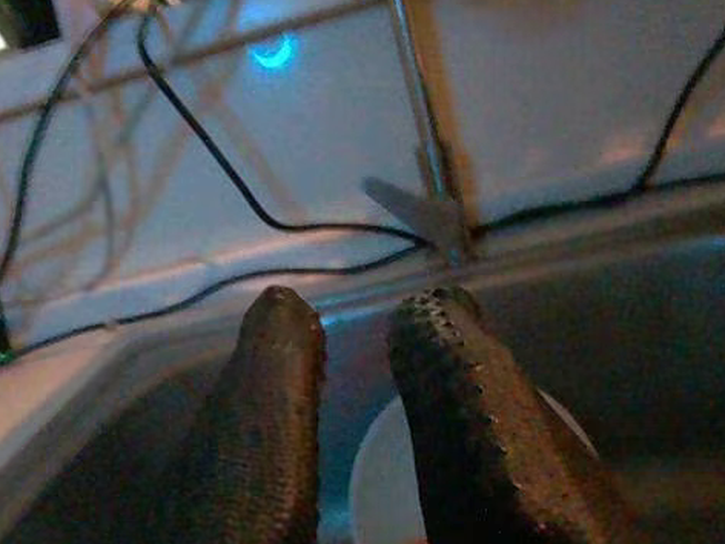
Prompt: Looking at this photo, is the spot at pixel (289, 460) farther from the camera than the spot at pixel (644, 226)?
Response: no

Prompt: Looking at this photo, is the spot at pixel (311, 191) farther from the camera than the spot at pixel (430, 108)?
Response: yes

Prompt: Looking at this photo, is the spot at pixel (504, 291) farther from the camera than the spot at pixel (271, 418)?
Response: yes

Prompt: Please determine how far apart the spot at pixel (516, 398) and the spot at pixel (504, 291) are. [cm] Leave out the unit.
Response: 38.4

